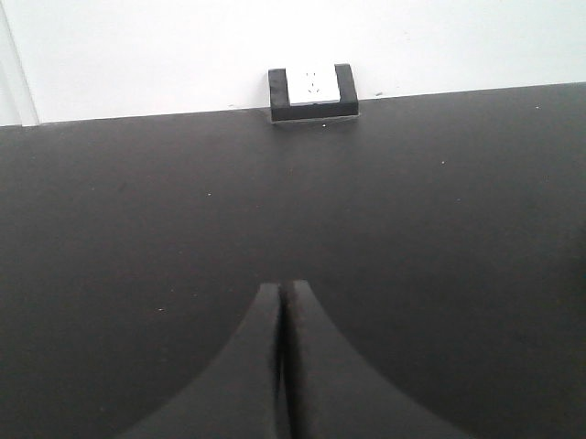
pixel (564, 107) behind pixel (447, 142) (depth) (m): 0.099
excess range of pixel (293, 123) relative to pixel (67, 336) (m): 0.401
which farther pixel (381, 125) or pixel (289, 345): pixel (381, 125)
d(pixel (564, 107), pixel (381, 125)) (m): 0.299
pixel (454, 180) depth from viewpoint (m): 0.521
Euclidean distance pixel (67, 336) to pixel (447, 142) (m): 0.516
